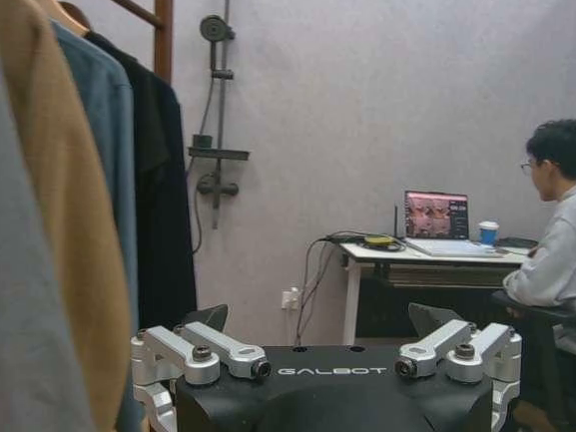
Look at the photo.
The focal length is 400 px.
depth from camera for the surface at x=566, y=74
approximately 2.100m
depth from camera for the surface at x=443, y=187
approximately 2.088m
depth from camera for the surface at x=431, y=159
approximately 2.064m
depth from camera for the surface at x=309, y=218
approximately 2.024m
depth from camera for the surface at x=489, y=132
approximately 2.087m
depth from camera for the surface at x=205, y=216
approximately 1.958m
